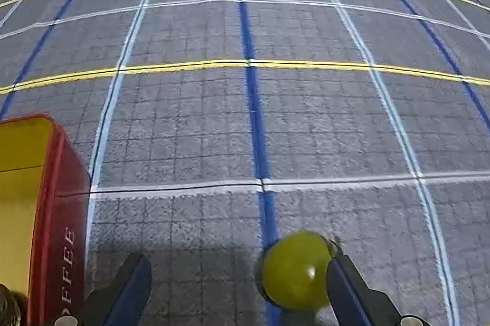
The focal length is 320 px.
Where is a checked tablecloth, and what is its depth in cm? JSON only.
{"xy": [289, 123], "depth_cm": 20.8}
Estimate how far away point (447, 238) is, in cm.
16.5
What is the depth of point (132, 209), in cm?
17.5
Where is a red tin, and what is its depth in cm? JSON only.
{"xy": [62, 197], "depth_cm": 14.0}
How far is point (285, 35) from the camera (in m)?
0.264
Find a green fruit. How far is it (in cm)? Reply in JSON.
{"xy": [297, 276], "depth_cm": 12.8}
